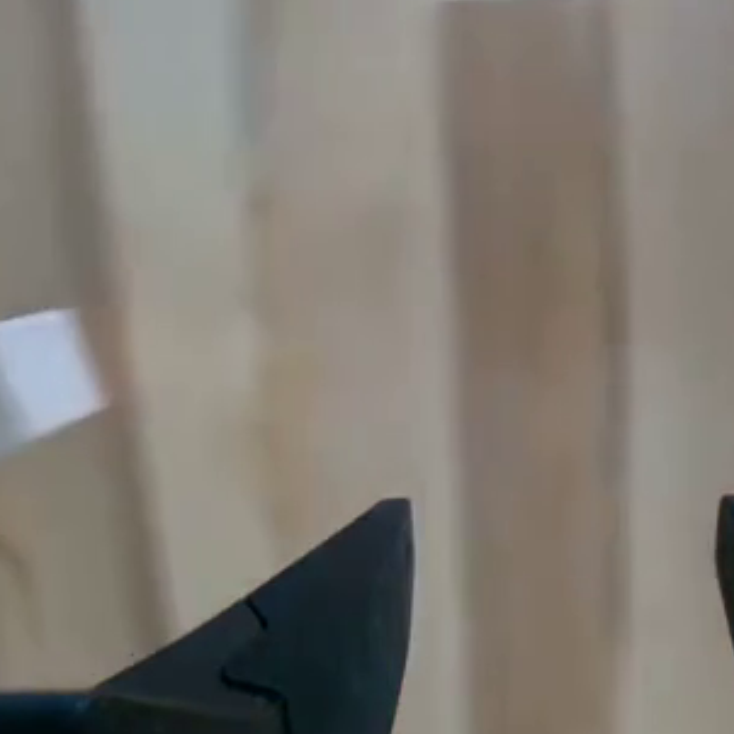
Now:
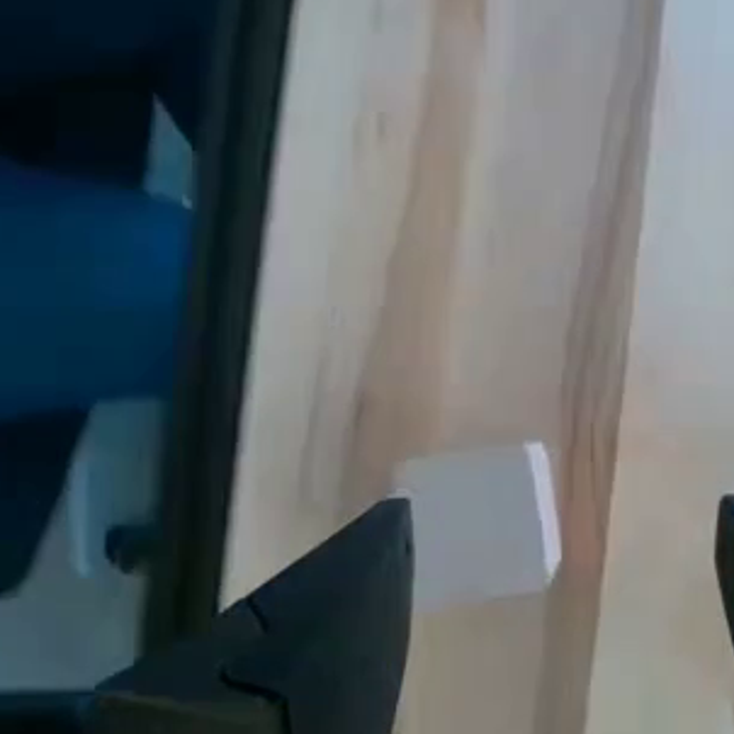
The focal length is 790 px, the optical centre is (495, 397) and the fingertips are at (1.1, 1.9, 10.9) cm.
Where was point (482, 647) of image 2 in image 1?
[59, 480]
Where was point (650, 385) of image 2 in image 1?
[137, 243]
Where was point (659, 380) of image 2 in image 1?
[143, 238]
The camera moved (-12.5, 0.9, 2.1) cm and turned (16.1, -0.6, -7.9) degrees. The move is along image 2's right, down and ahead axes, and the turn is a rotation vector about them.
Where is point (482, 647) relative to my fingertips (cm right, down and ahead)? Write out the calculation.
Same point in image 1: (59, 480)
Lens distortion: small
With the camera's turn undone = (59, 480) rotated by (-16.1, 0.6, 7.9) degrees = (20, 650)
Shift in x = 20 − 482 = -462 px
Pixels from centre = 20 − 495 = -475 px
Depth = (focal length × move right − pixels from centre × move ahead) / shift = (790 × (-12.5) − (-475) × 2.1) / (-462) = (-9875 − (-997.5)) / (-462) = -8877.5 / (-462) = 19.2 cm
Right of the camera = (x − centre x) × depth / focal length = (482 − 495) × 19.2 / 790 = -0.3 cm
Down from the camera = (y − centre y) × depth / focal length = (647 − 397) × 19.2 / 790 = 6.1 cm
From the fingertips = (right, down, depth) − fingertips = (-0.3, 6.1, 19.2) − (1.1, 1.9, 10.9) = (-1.4, 4.2, 8.3) cm
If I closed now, would that point be between the fingertips? no
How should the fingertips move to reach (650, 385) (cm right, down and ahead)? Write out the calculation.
Same point in image 1: (137, 243)
Lens distortion: small
With the camera's turn undone = (137, 243) rotated by (-16.1, 0.6, 7.9) degrees = (164, 421)
Shift in x = 164 − 650 = -486 px
Pixels from centre = 164 − 495 = -331 px
Depth = (focal length × move right − pixels from centre × move ahead) / shift = (790 × (-12.5) − (-331) × 2.1) / (-486) = (-9875 − (-695.1)) / (-486) = -9179.9 / (-486) = 18.9 cm
Right of the camera = (x − centre x) × depth / focal length = (650 − 495) × 18.9 / 790 = 3.7 cm
Down from the camera = (y − centre y) × depth / focal length = (385 − 397) × 18.9 / 790 = -0.3 cm
From the fingertips = (right, down, depth) − fingertips = (3.7, -0.3, 18.9) − (1.1, 1.9, 10.9) = (2.6, -2.2, 8.0) cm
If I closed now, would that point be between the fingertips? no
